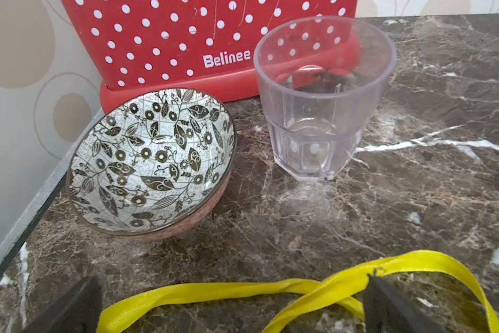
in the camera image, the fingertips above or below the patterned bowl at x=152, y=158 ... Below.
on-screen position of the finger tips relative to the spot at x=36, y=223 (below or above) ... Below.
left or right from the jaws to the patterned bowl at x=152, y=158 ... Left.
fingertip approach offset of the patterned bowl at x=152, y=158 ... 0.137 m.
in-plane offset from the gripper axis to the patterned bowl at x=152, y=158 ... 0.069 m left / 0.029 m down.
